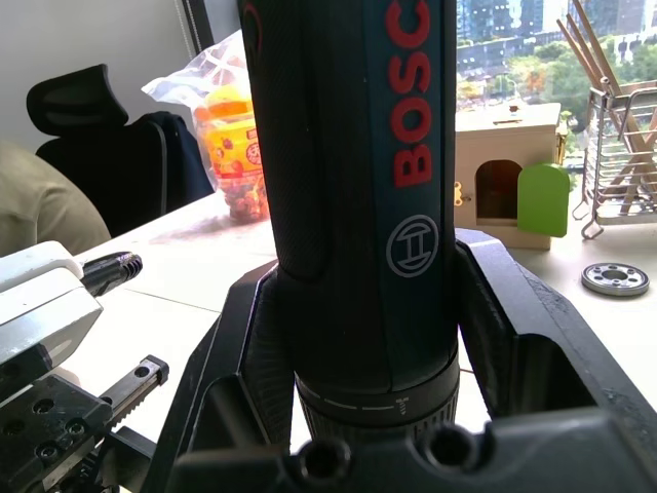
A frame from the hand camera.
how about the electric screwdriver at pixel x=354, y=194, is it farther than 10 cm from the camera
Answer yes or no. No
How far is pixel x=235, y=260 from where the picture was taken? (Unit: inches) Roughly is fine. Estimated at 21 in.
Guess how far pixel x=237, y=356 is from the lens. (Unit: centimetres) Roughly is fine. 6 cm or so.
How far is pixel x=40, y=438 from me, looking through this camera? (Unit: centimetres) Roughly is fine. Approximately 14 cm.
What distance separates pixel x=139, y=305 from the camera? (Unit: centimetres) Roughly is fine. The depth is 45 cm.
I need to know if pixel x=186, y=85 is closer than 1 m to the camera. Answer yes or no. Yes
